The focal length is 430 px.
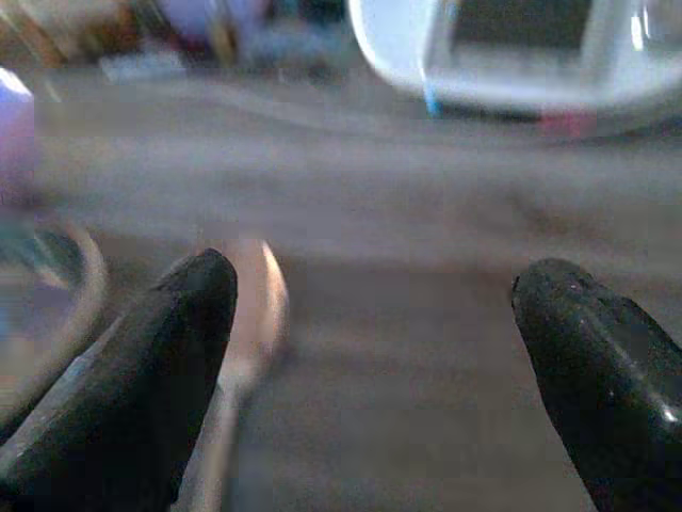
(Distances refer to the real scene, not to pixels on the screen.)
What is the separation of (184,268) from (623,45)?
293mm

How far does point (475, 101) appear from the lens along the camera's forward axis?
29.7 cm

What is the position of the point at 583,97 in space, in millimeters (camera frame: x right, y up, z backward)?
(152, 92, -263)

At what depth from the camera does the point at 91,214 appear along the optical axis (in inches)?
9.51

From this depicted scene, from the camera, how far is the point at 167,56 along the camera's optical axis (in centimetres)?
43.1

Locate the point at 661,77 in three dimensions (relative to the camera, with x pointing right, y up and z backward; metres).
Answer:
(0.190, 0.099, -0.249)

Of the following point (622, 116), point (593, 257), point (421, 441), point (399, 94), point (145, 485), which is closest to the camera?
point (145, 485)

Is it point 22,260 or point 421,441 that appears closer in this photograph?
point 421,441

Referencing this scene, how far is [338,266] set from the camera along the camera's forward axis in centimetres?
19.7

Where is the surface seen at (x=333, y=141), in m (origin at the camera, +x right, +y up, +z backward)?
(-0.003, 0.071, -0.291)

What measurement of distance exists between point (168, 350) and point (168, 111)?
13.04 inches

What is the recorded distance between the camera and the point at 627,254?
18.9 cm

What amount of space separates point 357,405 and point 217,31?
1.410ft

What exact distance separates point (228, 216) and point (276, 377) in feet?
0.35

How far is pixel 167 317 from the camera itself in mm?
70

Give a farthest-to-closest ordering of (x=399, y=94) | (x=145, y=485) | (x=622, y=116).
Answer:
(x=399, y=94)
(x=622, y=116)
(x=145, y=485)

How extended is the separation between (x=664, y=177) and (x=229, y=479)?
0.847ft

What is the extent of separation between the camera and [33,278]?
0.617 ft

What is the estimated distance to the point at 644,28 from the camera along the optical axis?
253 mm

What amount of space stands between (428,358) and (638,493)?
96 mm

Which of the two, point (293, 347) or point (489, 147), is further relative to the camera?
point (489, 147)

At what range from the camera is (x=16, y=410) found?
0.14m
